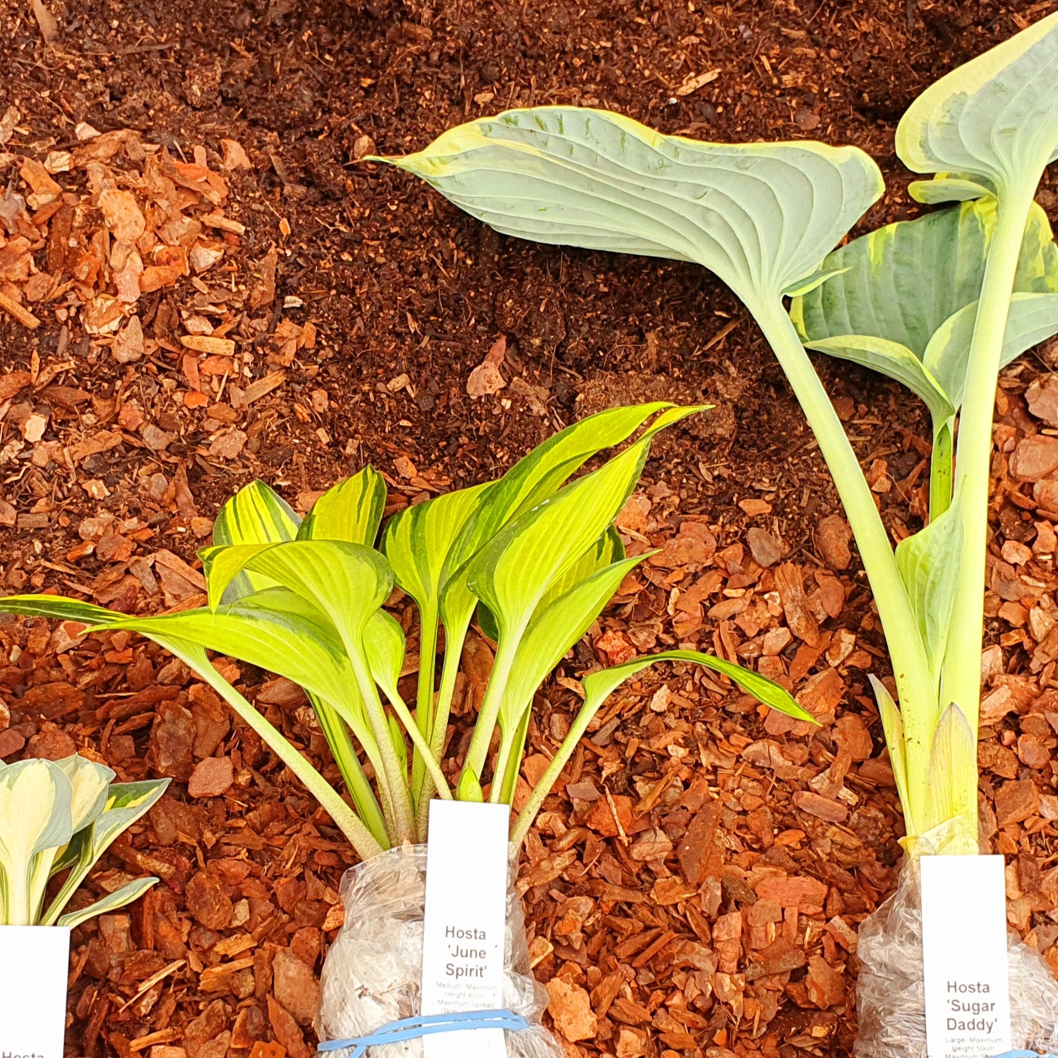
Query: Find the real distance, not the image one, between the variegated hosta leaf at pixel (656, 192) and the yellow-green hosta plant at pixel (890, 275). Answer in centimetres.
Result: roughly 10.3 centimeters
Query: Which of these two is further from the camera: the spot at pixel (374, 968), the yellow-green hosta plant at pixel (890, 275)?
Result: the yellow-green hosta plant at pixel (890, 275)
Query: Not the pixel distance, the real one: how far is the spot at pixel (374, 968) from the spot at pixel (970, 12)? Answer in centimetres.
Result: roughly 43.7 centimeters
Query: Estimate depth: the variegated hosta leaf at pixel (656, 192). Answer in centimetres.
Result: roughly 65.0 centimeters
